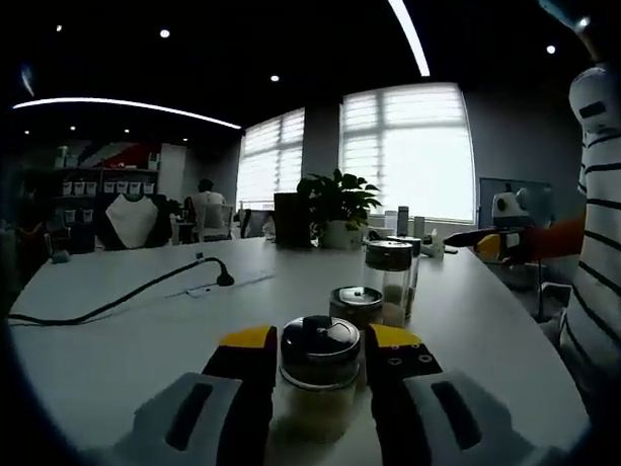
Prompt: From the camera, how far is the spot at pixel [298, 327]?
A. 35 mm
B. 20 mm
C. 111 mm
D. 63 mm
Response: C.

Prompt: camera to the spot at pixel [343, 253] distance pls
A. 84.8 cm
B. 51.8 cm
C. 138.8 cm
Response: A.

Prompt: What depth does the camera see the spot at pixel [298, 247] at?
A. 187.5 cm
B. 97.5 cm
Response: B.

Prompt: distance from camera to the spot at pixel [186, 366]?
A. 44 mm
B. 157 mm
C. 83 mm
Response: B.

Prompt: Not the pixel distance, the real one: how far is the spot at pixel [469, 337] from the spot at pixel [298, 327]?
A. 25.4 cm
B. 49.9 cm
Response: A.

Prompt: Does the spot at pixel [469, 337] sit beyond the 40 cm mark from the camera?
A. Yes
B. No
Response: B.

